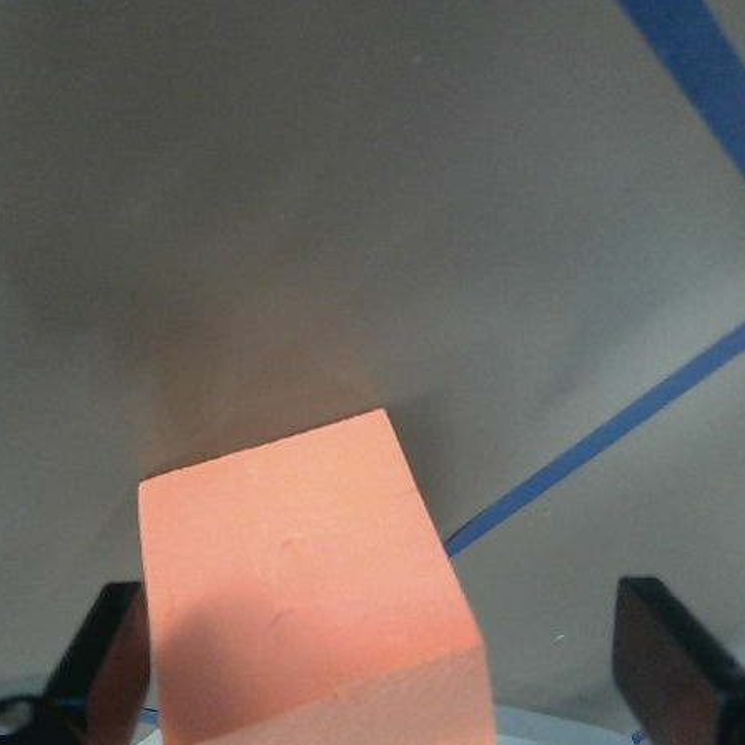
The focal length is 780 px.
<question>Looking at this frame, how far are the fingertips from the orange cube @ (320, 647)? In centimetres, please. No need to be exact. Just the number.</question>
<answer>2</answer>
